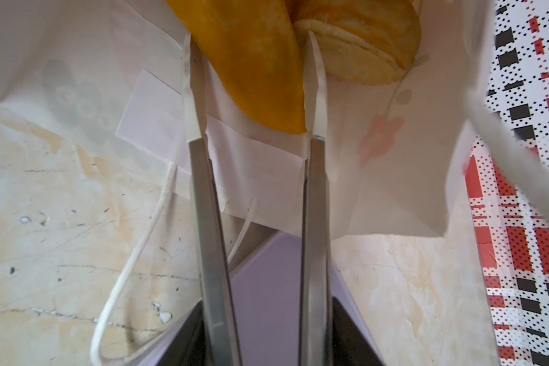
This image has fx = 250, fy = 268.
To crop this photo so the round bun at (356,39) is cut out but the long orange loaf at (241,0) stays in, which side should be trimmed: right or left?
A. left
B. right
B. right
Picture this frame reflected across its vertical center line. On which side of the long orange loaf at (241,0), right or left, does the round bun at (356,39) land?
A. left
B. right
A. left
